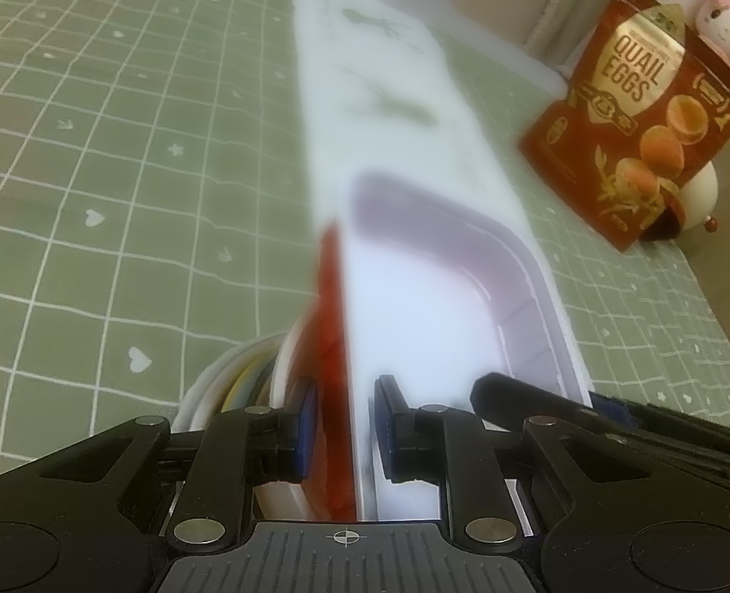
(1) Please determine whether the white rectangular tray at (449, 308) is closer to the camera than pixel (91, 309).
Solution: yes
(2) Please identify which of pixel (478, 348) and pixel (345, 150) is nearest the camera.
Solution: pixel (478, 348)
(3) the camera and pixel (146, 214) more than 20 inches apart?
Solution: no
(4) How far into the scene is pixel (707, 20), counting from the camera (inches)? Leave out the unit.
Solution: 43.6
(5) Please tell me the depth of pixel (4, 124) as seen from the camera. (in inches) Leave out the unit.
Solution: 11.9
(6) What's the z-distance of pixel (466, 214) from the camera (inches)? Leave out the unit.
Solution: 8.8
